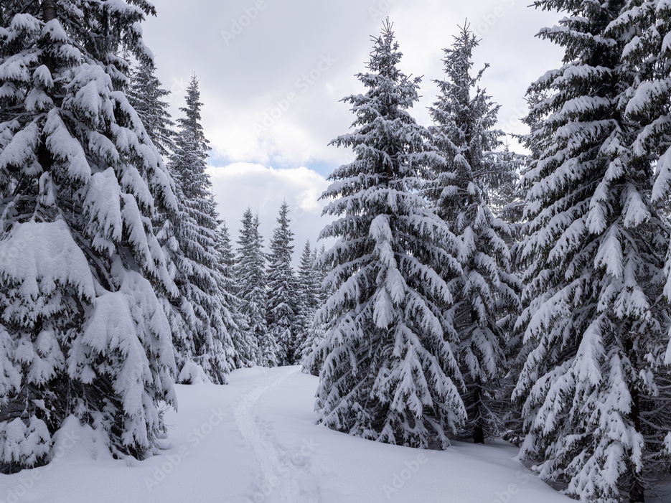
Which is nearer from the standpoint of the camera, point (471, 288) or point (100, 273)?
point (100, 273)

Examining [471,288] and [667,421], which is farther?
[471,288]

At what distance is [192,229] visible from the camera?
21.4 metres

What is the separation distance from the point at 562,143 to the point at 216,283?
19099 millimetres

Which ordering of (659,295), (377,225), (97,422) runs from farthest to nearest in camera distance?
(377,225) > (659,295) > (97,422)

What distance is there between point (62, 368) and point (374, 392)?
731cm

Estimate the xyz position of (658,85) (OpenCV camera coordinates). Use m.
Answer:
(6.23, -3.21, 7.19)

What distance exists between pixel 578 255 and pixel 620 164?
85.2 inches

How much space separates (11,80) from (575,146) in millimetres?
11676

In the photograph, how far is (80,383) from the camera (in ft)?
21.7

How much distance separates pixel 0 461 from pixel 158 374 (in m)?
2.47

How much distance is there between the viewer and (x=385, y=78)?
12263mm

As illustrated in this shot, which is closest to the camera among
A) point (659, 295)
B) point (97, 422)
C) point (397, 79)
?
point (97, 422)

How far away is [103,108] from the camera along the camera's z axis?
701 centimetres

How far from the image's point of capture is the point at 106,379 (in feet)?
22.7

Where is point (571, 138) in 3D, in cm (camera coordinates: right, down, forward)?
(558, -268, 881)

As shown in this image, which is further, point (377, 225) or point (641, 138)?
point (377, 225)

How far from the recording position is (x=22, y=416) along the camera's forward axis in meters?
5.78

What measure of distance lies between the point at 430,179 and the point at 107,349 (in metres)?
10.6

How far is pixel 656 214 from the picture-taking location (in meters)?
8.37

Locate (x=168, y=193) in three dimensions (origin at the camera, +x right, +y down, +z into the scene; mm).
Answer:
(-3657, -1273, 8168)

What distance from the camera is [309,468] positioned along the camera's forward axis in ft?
24.9

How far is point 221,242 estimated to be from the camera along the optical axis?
98.5ft
